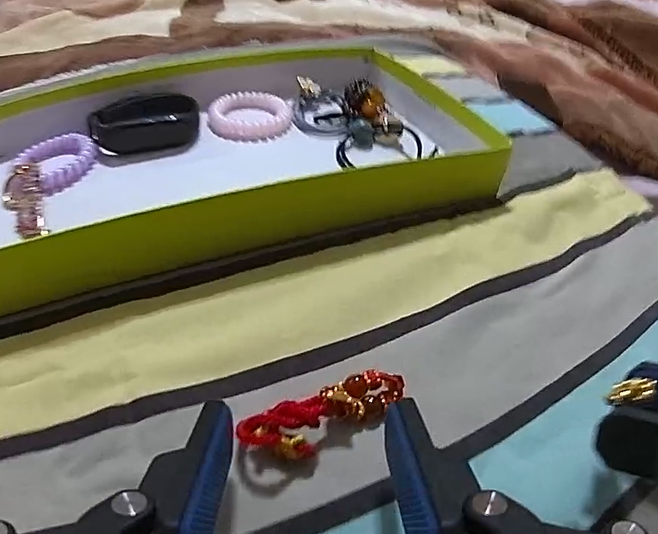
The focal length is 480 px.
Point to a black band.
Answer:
[142, 125]

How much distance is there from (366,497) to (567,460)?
7.2 cm

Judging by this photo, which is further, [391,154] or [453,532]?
[391,154]

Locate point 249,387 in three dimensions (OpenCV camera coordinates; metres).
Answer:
(-0.026, 0.039, 0.149)

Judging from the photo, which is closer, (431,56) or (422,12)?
(431,56)

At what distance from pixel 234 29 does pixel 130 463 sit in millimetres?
637

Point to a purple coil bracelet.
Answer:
[65,156]

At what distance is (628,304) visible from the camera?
0.654ft

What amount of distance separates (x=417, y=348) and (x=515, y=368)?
3.9cm

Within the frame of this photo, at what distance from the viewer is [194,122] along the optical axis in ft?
0.828

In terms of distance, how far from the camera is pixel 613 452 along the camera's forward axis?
0.361ft

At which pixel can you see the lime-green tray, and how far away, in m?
(198, 256), 0.183 m

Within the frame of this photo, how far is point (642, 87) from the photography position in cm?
64.3

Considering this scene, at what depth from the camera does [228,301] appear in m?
0.175

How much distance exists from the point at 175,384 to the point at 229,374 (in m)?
0.018

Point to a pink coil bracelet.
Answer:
(248,116)

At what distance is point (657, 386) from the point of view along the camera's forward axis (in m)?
0.123

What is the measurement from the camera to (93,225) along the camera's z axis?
151mm

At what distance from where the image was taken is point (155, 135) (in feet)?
0.788

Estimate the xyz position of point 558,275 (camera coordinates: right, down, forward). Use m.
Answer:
(0.109, 0.003, 0.207)

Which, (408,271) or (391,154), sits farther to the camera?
(391,154)
